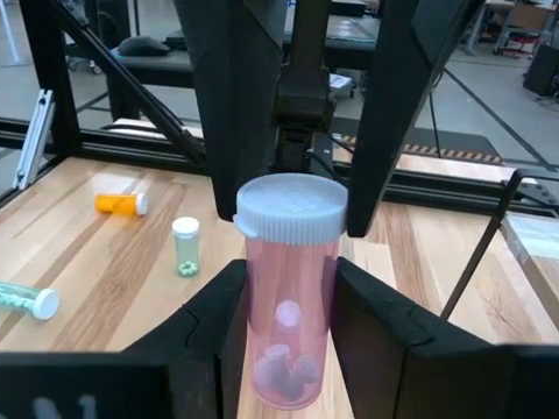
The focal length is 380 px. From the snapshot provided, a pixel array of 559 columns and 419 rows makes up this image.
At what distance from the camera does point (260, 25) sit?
3.62 inches

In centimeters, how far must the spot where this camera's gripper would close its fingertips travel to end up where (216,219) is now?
38.6

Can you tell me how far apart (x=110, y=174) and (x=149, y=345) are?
555 mm

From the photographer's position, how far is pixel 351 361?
8.7cm

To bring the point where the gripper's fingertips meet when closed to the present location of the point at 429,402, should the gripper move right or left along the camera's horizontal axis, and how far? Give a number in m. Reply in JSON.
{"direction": "right", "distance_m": 0.021}

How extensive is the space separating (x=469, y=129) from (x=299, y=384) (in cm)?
372.1

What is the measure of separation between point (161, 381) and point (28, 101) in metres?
3.52

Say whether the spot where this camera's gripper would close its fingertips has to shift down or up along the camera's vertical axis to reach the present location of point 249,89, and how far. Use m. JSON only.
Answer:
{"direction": "up", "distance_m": 0.047}

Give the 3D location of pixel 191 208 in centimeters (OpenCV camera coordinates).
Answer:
(-12.0, -0.1, 50.1)

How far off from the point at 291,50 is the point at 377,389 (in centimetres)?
44.4

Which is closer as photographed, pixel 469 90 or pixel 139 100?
pixel 139 100

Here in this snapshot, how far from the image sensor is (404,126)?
7.7 cm

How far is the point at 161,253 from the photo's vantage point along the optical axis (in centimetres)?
42.1

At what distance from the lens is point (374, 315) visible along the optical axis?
74mm

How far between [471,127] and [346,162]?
127.88 inches

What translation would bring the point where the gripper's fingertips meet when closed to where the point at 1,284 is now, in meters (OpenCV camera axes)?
(-0.261, 0.051, 0.219)

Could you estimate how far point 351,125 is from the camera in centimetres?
310.9

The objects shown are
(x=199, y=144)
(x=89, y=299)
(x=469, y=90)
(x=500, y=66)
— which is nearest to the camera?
(x=89, y=299)

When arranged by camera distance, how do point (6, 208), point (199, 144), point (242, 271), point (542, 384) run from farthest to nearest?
point (199, 144) > point (6, 208) > point (242, 271) > point (542, 384)

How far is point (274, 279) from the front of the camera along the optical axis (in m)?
0.09

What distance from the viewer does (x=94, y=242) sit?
16.66 inches

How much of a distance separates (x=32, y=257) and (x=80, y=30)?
302 mm

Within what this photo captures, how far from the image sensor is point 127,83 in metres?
0.51

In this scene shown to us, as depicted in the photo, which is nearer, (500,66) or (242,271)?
(242,271)

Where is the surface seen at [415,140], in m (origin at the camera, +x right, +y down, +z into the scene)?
(1.066, -0.550, 3.080)

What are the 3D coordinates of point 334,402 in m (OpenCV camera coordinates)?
(0.043, 0.153, 0.301)
